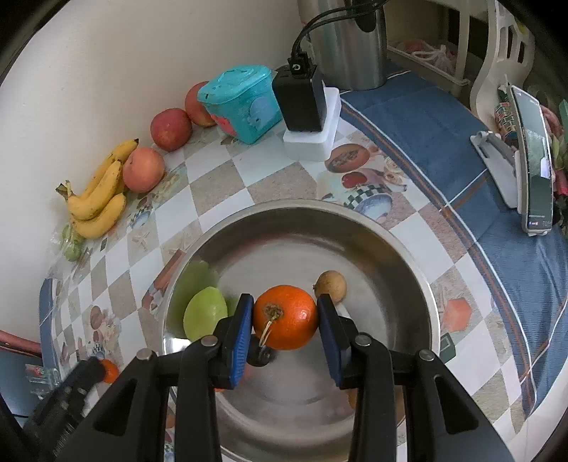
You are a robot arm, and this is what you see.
Query: I'm trying to tell which is farther from the camera, the green fruit at pixel [205, 313] or the steel bowl at pixel [408, 256].
(1) the green fruit
(2) the steel bowl
Result: (1)
Query: Give the depth of the orange mandarin at pixel [286, 317] relative to the camera.
(1) 0.05 m
(2) 0.10 m
Result: (2)
Query: I'd like the distance from the camera to the white block at pixel [310, 144].
(1) 0.05 m
(2) 0.21 m
(3) 0.44 m
(4) 0.10 m
Result: (2)
Query: Which one is closer up, the teal box at pixel [241, 103] or the small brown fruit at pixel [331, 285]?
(1) the teal box
(2) the small brown fruit
Result: (2)
Query: Work out how far the spot at [318, 231] is from the camera's viewpoint.
(1) 0.11 m
(2) 0.19 m
(3) 0.53 m
(4) 0.31 m
Result: (2)
